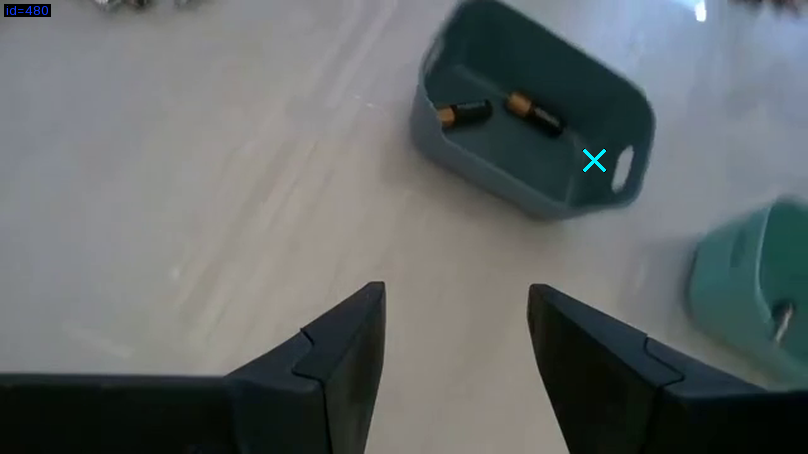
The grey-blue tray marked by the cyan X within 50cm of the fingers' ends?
yep

